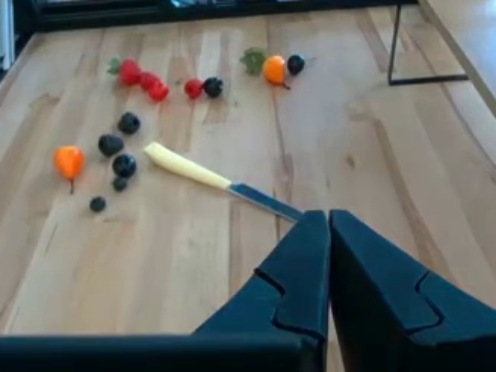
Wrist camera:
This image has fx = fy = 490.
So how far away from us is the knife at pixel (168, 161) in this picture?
51.2 centimetres
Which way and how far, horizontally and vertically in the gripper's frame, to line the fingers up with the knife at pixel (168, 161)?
13.7 centimetres to the left, then 13.1 centimetres down
